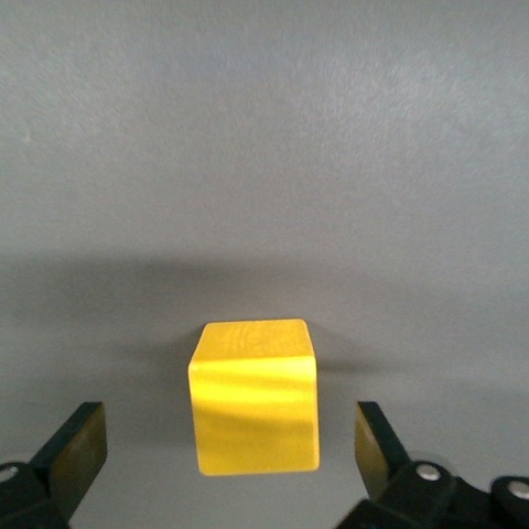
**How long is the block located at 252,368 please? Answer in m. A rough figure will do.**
0.07 m

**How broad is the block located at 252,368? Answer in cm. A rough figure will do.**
5 cm

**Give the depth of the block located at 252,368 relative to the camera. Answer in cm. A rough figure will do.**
16 cm

